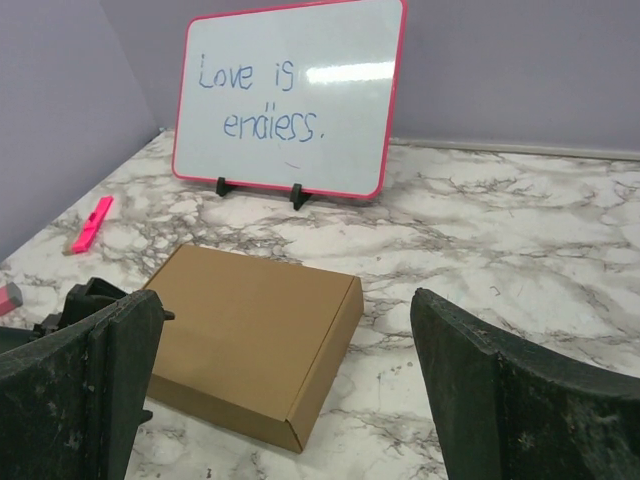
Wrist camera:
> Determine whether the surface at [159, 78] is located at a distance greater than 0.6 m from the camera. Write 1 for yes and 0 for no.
1
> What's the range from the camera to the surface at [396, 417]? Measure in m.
It's roughly 0.427 m from the lens.
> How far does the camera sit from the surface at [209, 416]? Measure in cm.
Close to 44.4 cm.
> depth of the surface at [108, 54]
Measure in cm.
93.9 cm from the camera.
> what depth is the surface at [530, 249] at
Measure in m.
Around 0.560 m.
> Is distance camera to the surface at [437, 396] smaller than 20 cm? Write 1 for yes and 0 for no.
1
